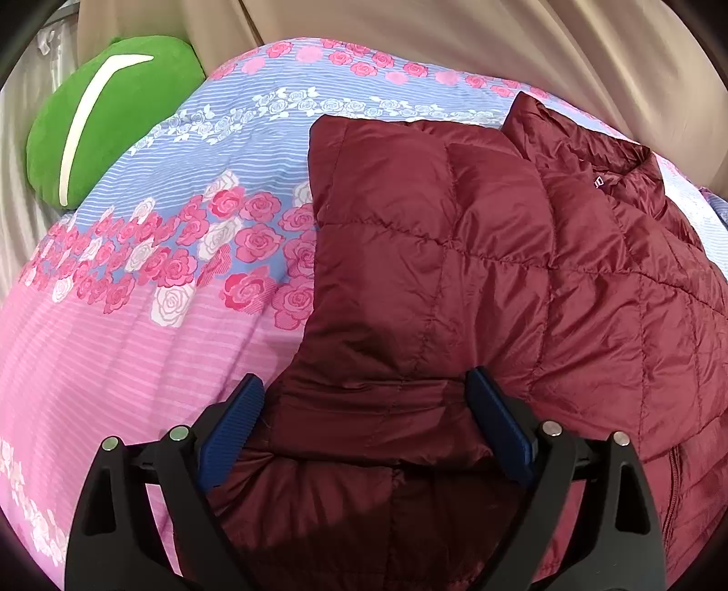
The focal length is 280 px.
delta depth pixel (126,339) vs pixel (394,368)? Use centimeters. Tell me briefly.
I'd say 2.9 cm.

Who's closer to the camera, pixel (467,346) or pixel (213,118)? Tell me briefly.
Pixel (467,346), by the look of it.

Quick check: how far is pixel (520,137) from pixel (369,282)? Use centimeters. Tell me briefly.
Best guess: 19.1 cm.

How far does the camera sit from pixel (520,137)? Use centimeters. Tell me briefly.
It's roughly 17.6 cm from the lens.

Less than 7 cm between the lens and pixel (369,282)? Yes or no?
No

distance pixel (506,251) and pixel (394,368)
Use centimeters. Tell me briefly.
Best guess: 7.4 cm.

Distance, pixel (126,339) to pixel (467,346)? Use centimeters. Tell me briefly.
Around 19.9 cm.

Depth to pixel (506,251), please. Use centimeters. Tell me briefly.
Depth: 11.7 cm.

